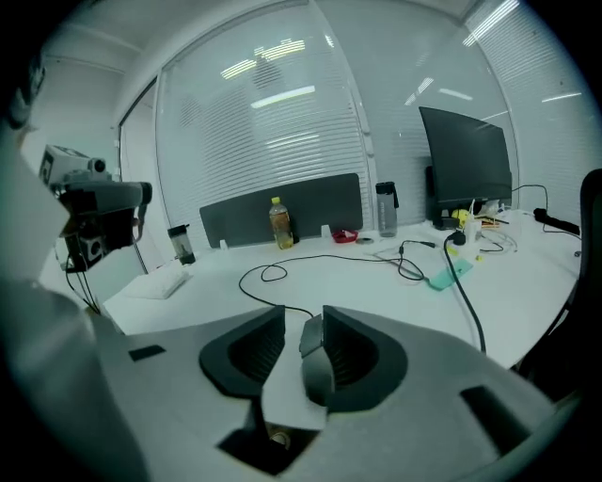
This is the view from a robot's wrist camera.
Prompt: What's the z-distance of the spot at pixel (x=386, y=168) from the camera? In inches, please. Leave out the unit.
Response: 20.3

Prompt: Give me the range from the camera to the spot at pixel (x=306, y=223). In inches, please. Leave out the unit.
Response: 24.1

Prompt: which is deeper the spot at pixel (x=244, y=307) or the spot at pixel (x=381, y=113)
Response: spot at pixel (x=381, y=113)

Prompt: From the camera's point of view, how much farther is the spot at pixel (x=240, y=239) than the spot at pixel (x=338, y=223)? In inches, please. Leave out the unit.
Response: 3.9

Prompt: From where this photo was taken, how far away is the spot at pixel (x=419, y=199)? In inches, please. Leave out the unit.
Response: 20.5

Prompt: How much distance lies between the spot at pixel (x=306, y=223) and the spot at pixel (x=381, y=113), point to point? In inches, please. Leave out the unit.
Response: 23.4

